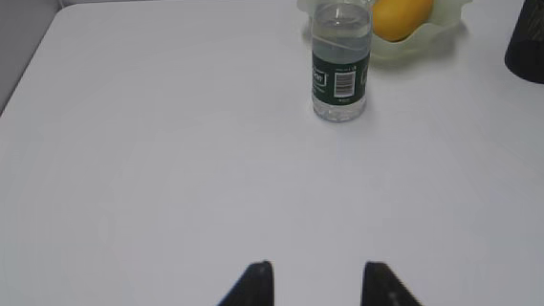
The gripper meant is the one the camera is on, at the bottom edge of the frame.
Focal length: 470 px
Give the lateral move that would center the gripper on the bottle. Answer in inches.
right: 1.1
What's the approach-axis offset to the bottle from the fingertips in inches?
13.5
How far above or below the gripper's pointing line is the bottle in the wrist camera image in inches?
up: 2.1
